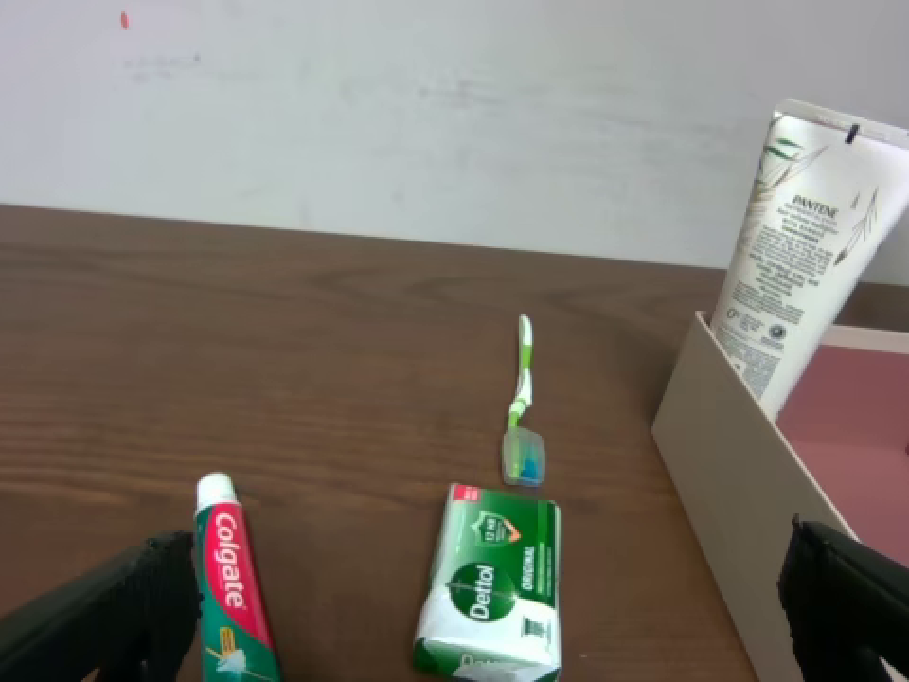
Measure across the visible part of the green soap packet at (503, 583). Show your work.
True span ≈ 5.4 cm
Edges: (430, 583), (557, 583)
Span in pixels = 557 − 430 = 127 px
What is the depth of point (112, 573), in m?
0.08
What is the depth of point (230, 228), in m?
0.59
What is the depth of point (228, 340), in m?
0.43
